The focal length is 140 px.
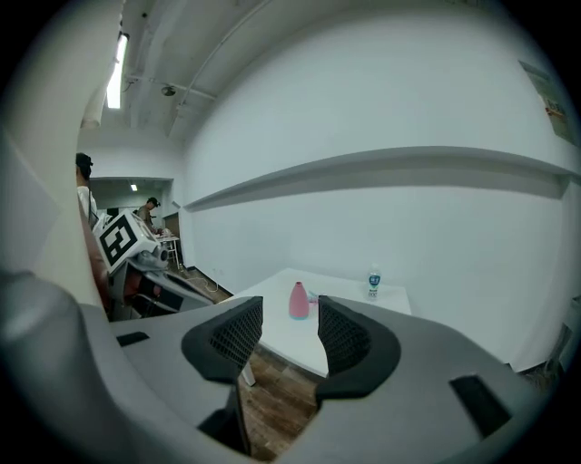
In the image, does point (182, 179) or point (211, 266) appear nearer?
point (211, 266)

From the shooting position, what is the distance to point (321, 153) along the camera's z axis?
720mm

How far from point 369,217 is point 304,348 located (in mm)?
731

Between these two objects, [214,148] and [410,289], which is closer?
[410,289]

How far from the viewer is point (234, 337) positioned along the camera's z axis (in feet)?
0.223

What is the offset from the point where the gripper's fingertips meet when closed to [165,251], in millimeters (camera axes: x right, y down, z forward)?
(-193, -21, 73)

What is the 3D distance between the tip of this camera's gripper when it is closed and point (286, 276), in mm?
844

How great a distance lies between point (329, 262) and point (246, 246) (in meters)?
0.941

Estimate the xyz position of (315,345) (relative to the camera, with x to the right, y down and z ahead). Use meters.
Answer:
(0.087, 0.371, 0.368)

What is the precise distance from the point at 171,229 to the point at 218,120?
3.842 metres

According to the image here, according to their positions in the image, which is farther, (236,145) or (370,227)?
(236,145)

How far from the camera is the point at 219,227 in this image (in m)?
1.860

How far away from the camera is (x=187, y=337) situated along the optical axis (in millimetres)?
45

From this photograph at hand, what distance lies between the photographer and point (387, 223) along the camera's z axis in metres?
0.684

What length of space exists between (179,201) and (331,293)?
139.68 inches

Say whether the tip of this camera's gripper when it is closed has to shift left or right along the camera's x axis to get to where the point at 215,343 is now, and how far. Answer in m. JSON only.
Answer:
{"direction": "left", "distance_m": 0.029}

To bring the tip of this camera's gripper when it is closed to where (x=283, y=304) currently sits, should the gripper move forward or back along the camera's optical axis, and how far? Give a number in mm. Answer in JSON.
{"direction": "forward", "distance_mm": 497}

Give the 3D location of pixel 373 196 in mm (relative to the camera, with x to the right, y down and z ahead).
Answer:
(496, -209, 716)

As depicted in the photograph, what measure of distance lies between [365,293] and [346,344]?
0.727m

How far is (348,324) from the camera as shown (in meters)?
0.071

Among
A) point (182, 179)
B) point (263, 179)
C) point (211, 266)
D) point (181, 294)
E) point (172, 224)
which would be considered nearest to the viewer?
point (181, 294)

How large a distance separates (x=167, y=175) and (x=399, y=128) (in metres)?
3.864

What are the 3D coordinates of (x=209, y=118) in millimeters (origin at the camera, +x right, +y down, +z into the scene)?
(-1263, -1815, 1635)

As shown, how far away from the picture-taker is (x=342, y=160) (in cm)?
73.4

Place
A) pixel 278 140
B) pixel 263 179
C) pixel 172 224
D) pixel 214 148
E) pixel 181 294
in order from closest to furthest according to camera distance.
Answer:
pixel 181 294
pixel 278 140
pixel 263 179
pixel 214 148
pixel 172 224

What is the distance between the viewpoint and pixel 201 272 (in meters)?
2.648

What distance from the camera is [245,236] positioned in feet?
4.847
